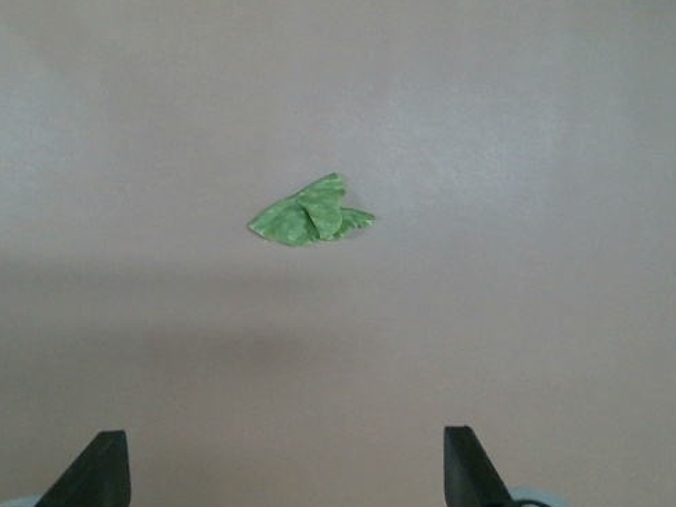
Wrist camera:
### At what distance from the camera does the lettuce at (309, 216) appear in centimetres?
64 cm.

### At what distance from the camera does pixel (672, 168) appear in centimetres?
62 cm.

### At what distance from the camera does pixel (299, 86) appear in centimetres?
63 cm.

